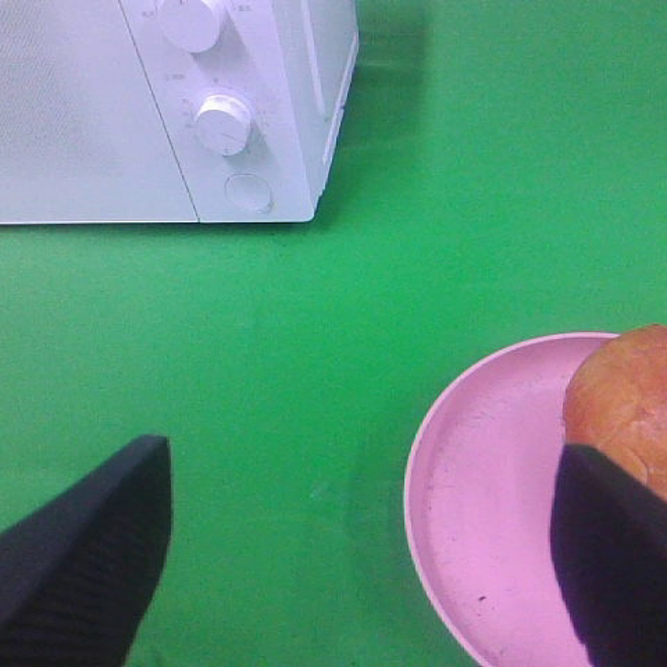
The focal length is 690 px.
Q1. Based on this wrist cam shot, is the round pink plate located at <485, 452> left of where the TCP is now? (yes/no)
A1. No.

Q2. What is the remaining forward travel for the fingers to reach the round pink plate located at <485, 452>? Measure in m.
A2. 0.231 m.

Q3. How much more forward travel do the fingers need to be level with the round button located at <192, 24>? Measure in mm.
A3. 344 mm.

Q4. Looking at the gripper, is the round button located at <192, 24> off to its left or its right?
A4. Left.

